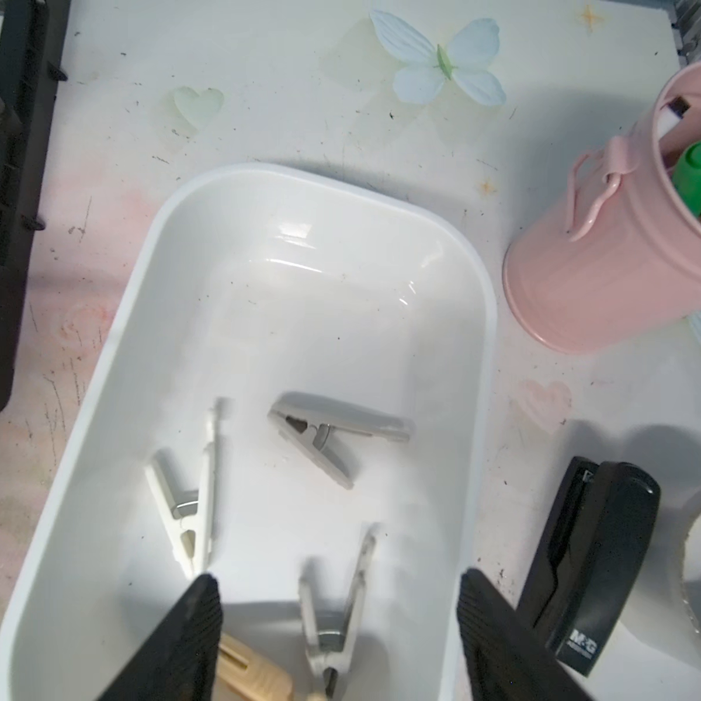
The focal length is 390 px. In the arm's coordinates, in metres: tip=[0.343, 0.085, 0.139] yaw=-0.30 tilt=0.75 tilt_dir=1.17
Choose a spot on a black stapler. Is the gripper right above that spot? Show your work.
Black stapler: pixel (590, 553)
Spot straight below the gripper: (311, 532)
Gap right in the image: about 0.137 m
Gap up in the image: about -0.007 m
Image right, in the arm's axes = (cos(yaw), sin(yaw)) = (cos(-0.30), sin(-0.30)) = (0.955, -0.296)
Image up, in the arm's axes = (-sin(yaw), cos(yaw)) = (0.296, 0.955)
Move = gap right * image right + gap up * image up = 0.137 * (0.955, -0.296) + (-0.007) * (0.296, 0.955) = (0.129, -0.047) m
Goal = tip + move = (0.343, 0.085) + (0.129, -0.047) = (0.472, 0.038) m
Length of the move = sqrt(0.129^2 + (-0.047)^2) = 0.137 m
Lined up (within 0.02 m)? 0.137 >= 0.02, so no
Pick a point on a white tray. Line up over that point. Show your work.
White tray: pixel (302, 283)
Spot straight below the gripper: (311, 532)
Gap right in the image: about -0.009 m
Gap up in the image: about 0.133 m
Image right, in the arm's axes = (cos(yaw), sin(yaw)) = (cos(-0.30), sin(-0.30)) = (0.955, -0.296)
Image up, in the arm's axes = (-sin(yaw), cos(yaw)) = (0.296, 0.955)
Move = gap right * image right + gap up * image up = -0.009 * (0.955, -0.296) + 0.133 * (0.296, 0.955) = (0.031, 0.130) m
Goal = tip + move = (0.343, 0.085) + (0.031, 0.130) = (0.374, 0.215) m
Length of the move = sqrt(0.031^2 + 0.130^2) = 0.134 m
Lined up already (within 0.02 m)? 0.134 >= 0.02, so no
